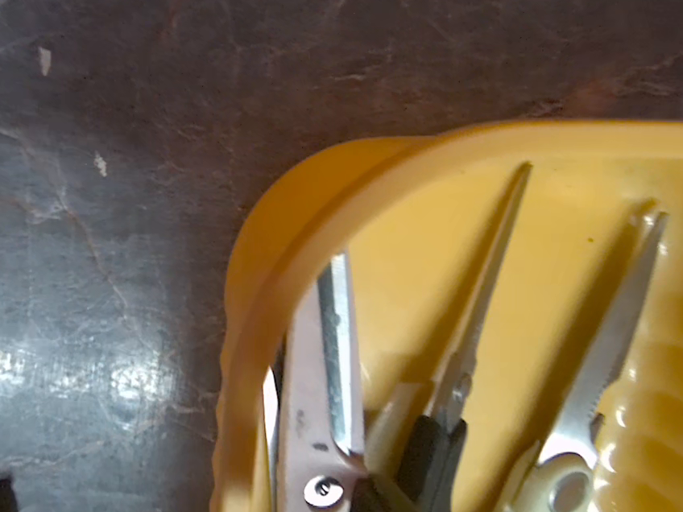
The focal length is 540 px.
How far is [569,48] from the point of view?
0.571 ft

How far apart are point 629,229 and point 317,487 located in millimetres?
120

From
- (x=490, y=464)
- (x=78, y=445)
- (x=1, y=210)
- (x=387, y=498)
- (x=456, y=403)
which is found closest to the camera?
(x=387, y=498)

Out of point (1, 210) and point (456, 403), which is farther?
point (456, 403)

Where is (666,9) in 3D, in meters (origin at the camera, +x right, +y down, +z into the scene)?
(0.088, -0.067, 0.181)

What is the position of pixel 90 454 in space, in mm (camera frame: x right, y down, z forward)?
(-76, 57, 158)

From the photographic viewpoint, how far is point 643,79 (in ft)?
0.61

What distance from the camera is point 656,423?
216 mm

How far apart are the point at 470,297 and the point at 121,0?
0.13 meters

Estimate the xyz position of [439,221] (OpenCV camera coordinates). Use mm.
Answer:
(26, -10, 173)

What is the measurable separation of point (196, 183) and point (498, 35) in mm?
92

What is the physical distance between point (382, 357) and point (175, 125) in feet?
0.30

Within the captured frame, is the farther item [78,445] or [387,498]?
[78,445]

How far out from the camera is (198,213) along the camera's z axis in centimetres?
14.8

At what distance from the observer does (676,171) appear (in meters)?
0.19

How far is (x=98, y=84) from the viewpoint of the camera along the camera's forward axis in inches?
4.98

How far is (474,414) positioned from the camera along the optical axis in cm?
20.1

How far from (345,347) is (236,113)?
0.07 metres

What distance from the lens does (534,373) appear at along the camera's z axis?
204mm

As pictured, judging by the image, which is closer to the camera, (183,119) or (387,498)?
(387,498)

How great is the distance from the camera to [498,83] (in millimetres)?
169

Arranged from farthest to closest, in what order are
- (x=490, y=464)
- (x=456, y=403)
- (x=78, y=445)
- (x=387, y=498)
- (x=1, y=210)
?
(x=490, y=464), (x=456, y=403), (x=78, y=445), (x=1, y=210), (x=387, y=498)
